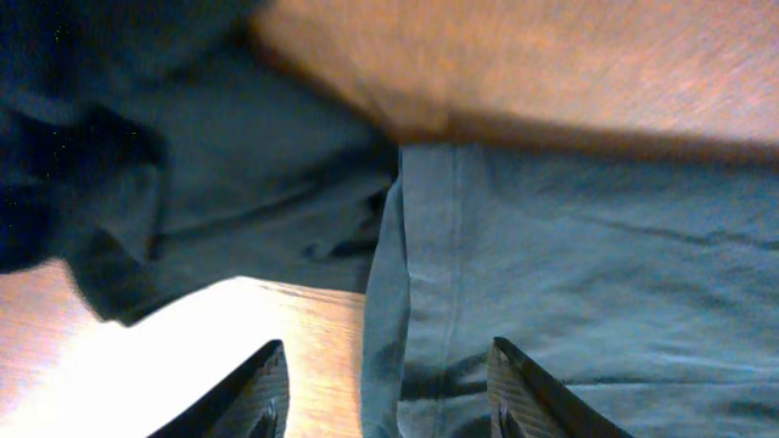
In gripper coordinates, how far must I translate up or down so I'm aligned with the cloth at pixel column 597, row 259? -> 0.03 m down
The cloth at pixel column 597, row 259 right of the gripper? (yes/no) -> yes
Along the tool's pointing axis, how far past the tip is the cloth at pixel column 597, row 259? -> 0.09 m
